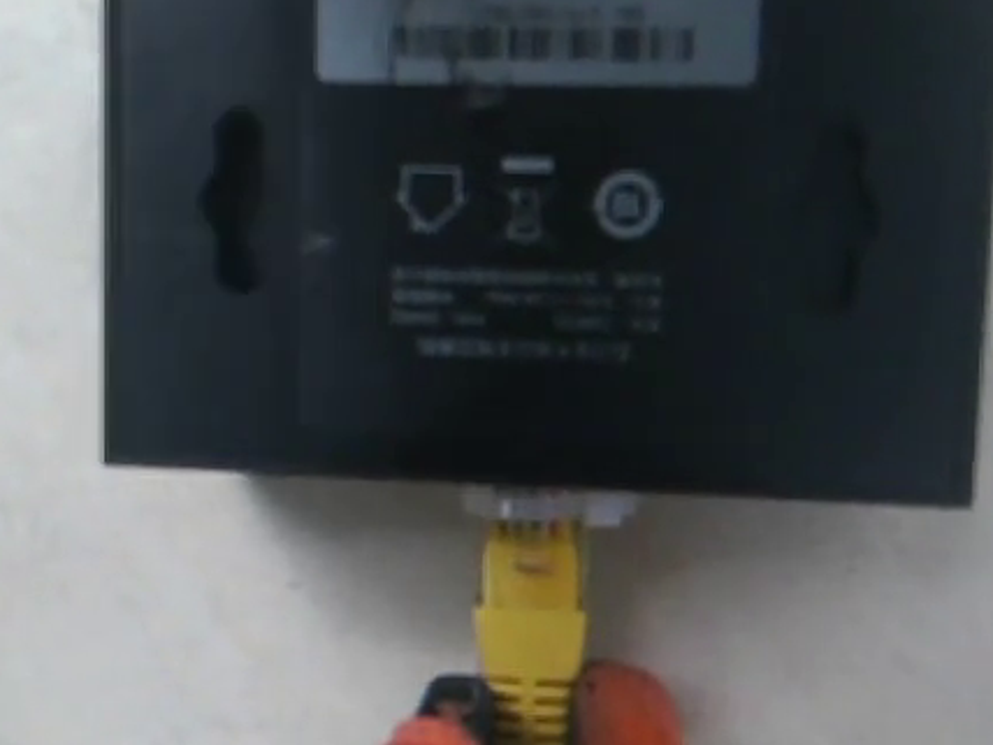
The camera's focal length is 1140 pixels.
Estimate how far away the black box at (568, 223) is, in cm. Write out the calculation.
Actual span ~ 8.1 cm
Edge pixels: (107, 223), (989, 223)
Span in the image = 989 - 107 = 882 px
Depth = focal length * actual span / span in the image = 1140 * 8.1 / 882 = 10.5 cm
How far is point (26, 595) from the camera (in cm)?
13.9
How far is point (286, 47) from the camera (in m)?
0.106
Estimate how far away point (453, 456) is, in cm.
10.8
